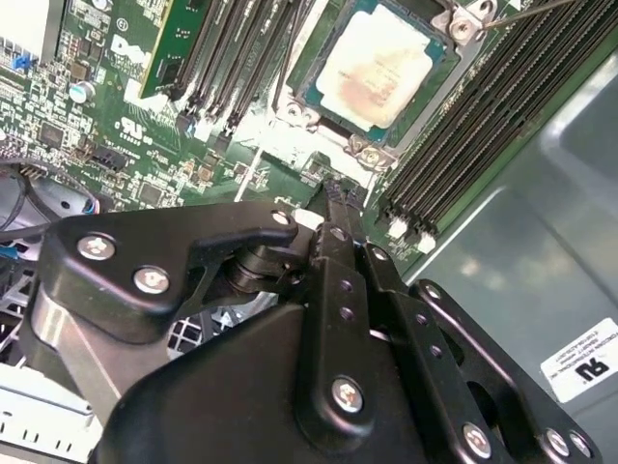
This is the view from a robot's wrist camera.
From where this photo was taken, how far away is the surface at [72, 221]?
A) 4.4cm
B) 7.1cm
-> B) 7.1cm
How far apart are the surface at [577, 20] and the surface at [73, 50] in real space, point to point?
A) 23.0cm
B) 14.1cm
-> A) 23.0cm
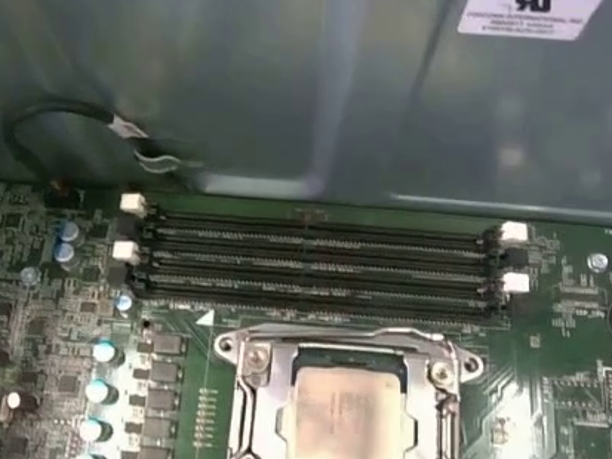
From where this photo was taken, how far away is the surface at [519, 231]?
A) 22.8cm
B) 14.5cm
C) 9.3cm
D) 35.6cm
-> A) 22.8cm
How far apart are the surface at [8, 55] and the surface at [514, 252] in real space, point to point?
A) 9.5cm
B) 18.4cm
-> B) 18.4cm
